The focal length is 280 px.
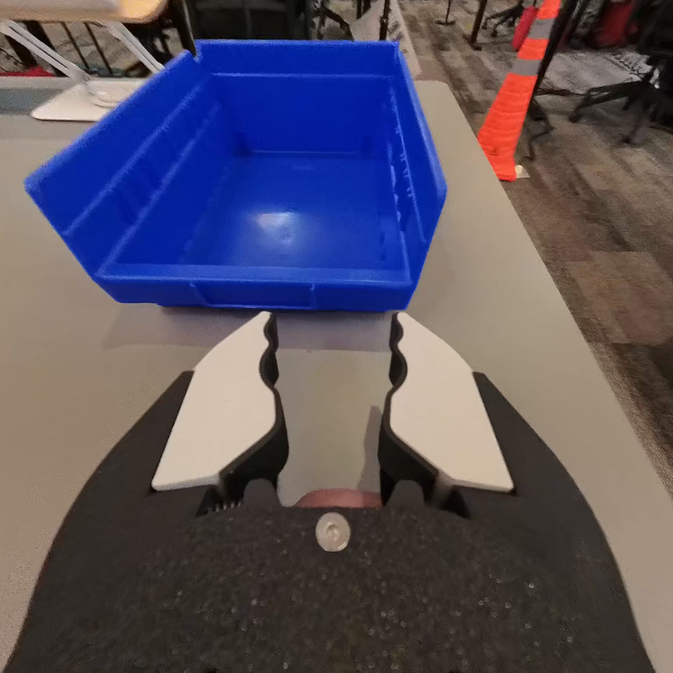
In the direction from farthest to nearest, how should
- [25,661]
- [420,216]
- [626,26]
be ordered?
[626,26]
[420,216]
[25,661]

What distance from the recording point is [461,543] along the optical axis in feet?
0.157

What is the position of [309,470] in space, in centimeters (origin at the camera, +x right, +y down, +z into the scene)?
(-1.6, 7.7, 16.2)

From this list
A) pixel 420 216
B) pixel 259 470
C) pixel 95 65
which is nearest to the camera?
pixel 259 470

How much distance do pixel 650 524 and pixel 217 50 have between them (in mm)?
511

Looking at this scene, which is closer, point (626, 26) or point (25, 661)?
point (25, 661)

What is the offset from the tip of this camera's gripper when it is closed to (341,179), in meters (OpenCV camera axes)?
(0.007, -0.175, 0.191)

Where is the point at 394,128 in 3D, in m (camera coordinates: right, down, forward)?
(0.051, -0.182, 0.247)

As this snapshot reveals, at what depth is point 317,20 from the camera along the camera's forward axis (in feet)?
10.616

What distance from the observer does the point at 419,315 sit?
0.224m

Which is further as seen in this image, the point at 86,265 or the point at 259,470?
the point at 86,265

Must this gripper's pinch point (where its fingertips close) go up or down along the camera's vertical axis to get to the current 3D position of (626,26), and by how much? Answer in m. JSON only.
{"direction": "up", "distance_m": 1.829}

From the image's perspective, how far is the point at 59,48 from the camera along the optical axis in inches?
105.00

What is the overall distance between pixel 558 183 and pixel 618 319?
3.159ft

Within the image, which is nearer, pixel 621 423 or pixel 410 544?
pixel 410 544

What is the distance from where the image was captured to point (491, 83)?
8.061 feet

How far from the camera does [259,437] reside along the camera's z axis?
6.9cm

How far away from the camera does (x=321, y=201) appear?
1.017 feet

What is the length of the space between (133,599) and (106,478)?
28 mm

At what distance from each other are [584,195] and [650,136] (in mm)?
1015

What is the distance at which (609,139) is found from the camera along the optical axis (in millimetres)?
1864

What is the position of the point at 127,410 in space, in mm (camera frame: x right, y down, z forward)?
(-134, 48, 182)

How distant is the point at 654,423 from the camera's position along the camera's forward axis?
2.786ft

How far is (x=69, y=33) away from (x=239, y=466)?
4.369m

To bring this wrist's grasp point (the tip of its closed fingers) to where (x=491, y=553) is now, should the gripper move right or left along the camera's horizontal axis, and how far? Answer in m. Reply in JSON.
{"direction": "right", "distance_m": 0.027}

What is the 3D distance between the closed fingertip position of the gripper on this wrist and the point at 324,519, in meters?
0.102

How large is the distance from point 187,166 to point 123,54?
14.039ft
